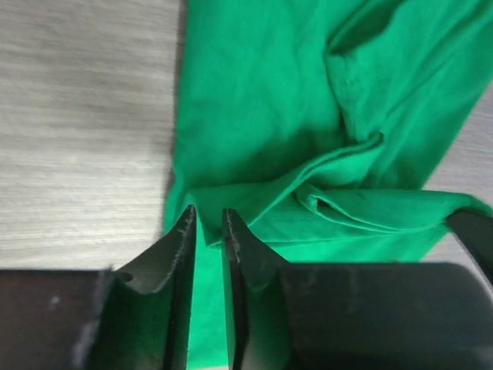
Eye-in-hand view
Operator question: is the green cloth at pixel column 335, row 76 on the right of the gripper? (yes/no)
Yes
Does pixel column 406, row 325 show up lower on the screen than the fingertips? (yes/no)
Yes
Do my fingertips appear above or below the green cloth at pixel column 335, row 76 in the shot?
Below
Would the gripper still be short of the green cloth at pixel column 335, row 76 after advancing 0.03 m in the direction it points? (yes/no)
Yes
